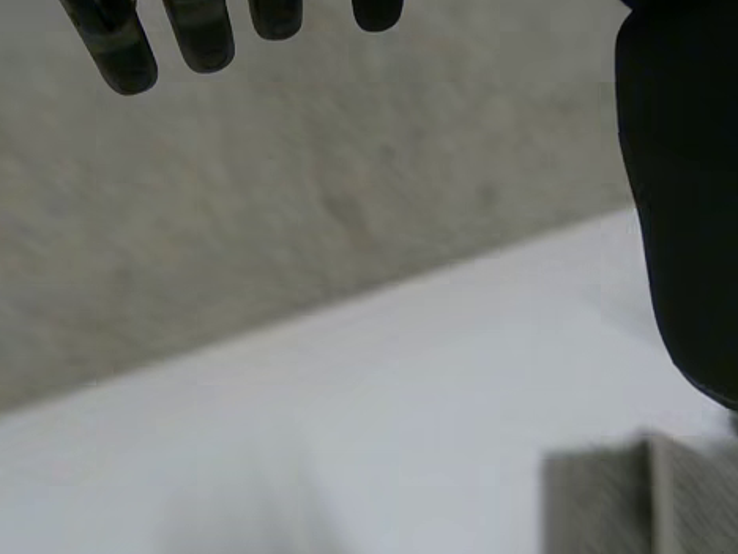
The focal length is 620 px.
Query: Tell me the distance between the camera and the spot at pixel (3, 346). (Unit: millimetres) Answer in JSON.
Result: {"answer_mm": 613}
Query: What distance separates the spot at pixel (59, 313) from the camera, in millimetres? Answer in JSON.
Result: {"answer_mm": 622}
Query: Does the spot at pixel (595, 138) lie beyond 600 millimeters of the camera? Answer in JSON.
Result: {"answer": true}
